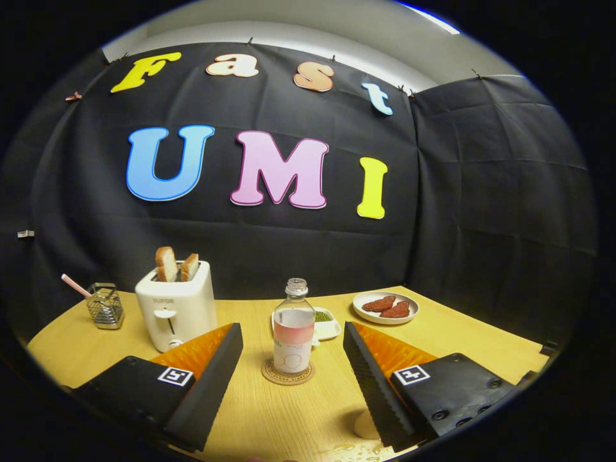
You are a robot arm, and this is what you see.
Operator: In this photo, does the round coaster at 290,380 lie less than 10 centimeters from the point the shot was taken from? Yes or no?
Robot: no
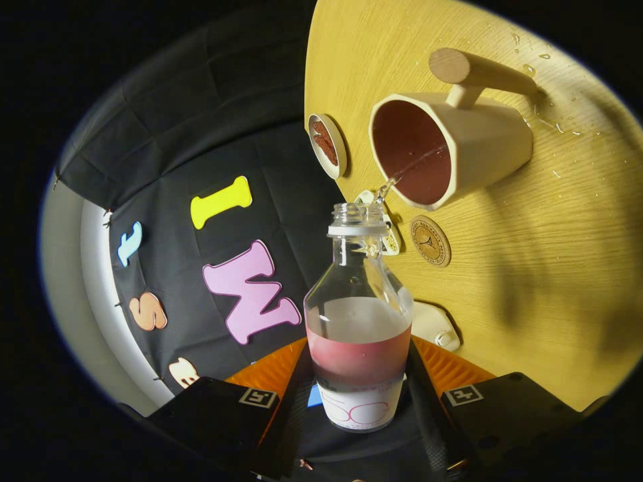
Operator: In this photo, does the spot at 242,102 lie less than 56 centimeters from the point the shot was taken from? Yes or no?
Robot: no
